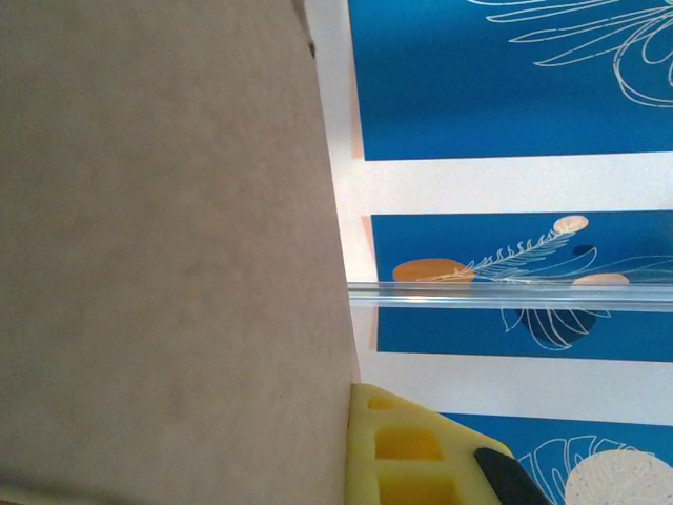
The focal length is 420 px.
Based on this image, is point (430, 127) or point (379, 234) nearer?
point (430, 127)

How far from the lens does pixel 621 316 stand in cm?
80.8

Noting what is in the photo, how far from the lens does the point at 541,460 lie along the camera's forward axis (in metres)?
0.71

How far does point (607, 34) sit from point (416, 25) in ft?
0.57

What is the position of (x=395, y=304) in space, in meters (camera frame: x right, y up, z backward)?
(0.124, -0.111, -0.877)

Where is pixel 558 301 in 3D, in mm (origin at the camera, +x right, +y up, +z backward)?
(444, -99, -823)

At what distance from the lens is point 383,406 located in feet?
0.26

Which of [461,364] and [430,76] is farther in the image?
[461,364]

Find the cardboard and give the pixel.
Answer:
(158,263)

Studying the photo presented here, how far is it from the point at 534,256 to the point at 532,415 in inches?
11.42

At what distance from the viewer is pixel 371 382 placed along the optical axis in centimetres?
80.9

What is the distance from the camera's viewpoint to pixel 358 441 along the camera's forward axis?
66 mm

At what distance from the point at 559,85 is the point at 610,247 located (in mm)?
388

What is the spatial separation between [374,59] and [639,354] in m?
0.75

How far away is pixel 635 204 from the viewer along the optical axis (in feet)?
1.92

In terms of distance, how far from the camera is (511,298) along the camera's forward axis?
836mm

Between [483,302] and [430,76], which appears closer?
[430,76]

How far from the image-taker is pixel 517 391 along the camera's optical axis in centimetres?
77.0
